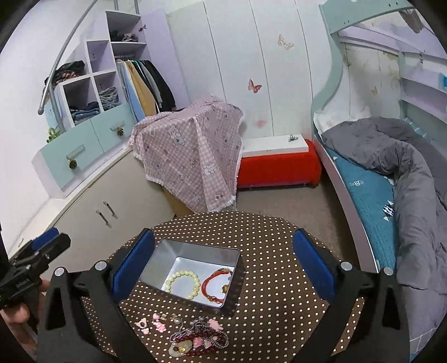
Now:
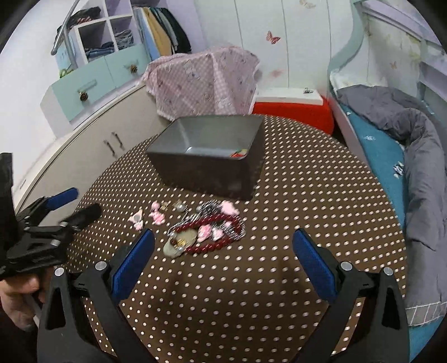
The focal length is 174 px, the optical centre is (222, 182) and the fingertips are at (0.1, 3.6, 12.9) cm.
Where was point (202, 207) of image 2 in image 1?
[194, 323]
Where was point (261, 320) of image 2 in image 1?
out of view
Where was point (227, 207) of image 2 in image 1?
[214, 324]
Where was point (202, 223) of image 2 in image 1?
[195, 336]
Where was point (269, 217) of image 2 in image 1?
[247, 331]
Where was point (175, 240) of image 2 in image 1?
[177, 347]
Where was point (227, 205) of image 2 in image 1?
[213, 323]
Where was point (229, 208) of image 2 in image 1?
[215, 325]
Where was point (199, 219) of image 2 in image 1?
[192, 334]
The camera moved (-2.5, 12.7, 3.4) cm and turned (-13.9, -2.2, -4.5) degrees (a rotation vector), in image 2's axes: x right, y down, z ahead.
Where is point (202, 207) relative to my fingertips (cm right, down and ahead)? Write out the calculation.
Match in image 1: (194, 323)
Lens distortion: too large to triangulate
Depth ~ 20.9 cm
Right of the camera = (x - centre x) * depth / focal length = (202 - 222) * 20.9 / 174 = -2.4 cm
Down from the camera = (y - centre y) * depth / focal length = (207 - 182) * 20.9 / 174 = 3.0 cm
From the fingertips = (right, down, depth) - fingertips = (-2.4, 3.0, 20.9) - (0.1, 3.6, 12.9) = (-2.5, -0.6, 8.0) cm
Between the fingers? no
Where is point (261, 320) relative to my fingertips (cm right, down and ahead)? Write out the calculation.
Match in image 1: out of view, so can't triangulate
Depth ~ 11.5 cm
Right of the camera ~ 3.4 cm
Down from the camera ~ 12.3 cm
From the fingertips = (right, down, depth) - fingertips = (3.4, 12.3, 11.5) - (0.1, 3.6, 12.9) = (3.3, 8.7, -1.4) cm
Between the fingers? no
